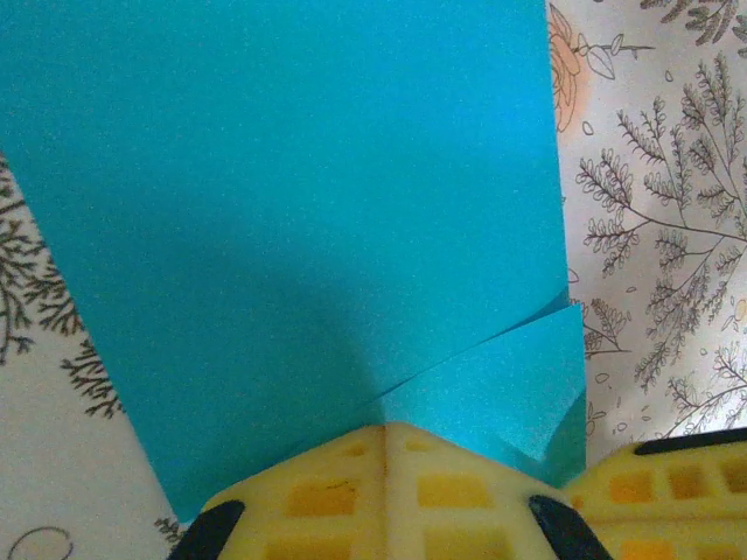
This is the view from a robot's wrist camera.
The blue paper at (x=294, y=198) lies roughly 5.3 cm from the fingertips.
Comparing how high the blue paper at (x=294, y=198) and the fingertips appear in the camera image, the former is higher.
